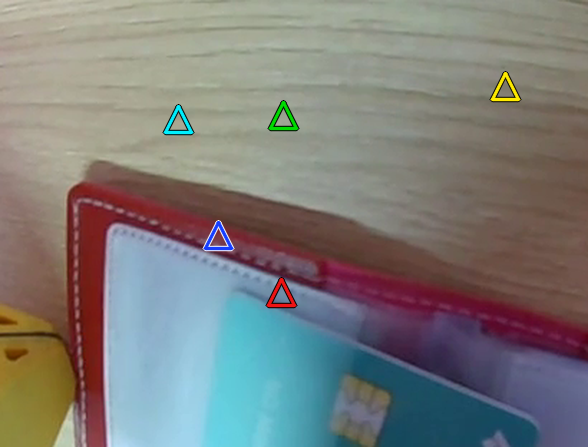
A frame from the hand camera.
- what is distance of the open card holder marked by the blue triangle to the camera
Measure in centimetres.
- ~10.4 centimetres
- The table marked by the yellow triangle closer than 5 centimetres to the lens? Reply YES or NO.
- NO
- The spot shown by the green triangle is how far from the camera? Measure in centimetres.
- ~9.9 centimetres
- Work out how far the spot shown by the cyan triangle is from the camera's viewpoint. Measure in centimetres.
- ~10.8 centimetres
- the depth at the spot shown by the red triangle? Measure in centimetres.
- ~9.7 centimetres
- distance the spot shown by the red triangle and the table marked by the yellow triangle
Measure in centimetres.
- ~4.7 centimetres
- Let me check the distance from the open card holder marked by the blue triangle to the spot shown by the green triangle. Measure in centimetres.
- ~2.3 centimetres
